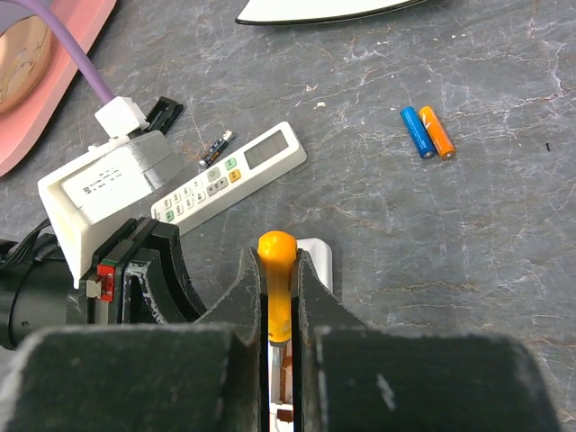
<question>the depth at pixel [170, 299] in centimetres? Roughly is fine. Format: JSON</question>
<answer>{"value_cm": 19}</answer>
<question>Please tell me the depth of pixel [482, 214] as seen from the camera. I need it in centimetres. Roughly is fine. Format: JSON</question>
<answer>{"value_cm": 22}</answer>
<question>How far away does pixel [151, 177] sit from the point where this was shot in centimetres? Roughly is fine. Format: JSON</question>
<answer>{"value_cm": 15}</answer>
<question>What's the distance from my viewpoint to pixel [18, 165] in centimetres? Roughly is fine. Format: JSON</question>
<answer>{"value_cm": 50}</answer>
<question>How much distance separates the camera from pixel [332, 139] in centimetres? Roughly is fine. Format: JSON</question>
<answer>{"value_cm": 29}</answer>
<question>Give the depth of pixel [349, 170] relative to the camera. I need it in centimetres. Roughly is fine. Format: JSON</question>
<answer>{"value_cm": 27}</answer>
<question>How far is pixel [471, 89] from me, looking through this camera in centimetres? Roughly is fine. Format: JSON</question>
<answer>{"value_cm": 26}</answer>
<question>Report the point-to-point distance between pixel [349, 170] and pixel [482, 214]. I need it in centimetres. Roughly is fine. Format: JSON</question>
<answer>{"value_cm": 10}</answer>
